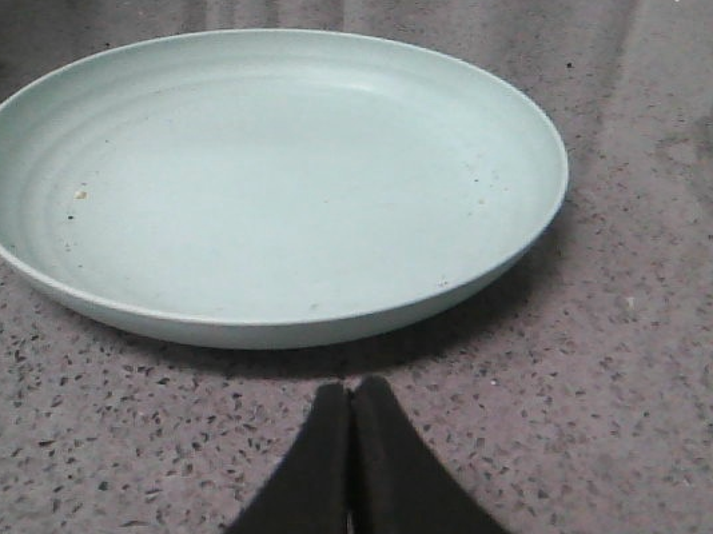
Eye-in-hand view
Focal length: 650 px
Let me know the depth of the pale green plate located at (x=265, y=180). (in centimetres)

25 cm

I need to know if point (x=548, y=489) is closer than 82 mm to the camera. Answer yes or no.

No

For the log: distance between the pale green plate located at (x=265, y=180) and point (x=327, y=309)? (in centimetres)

8 cm

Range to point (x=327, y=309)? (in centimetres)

20 cm

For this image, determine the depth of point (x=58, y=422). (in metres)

0.17 m

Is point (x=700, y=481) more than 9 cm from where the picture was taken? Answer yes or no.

Yes

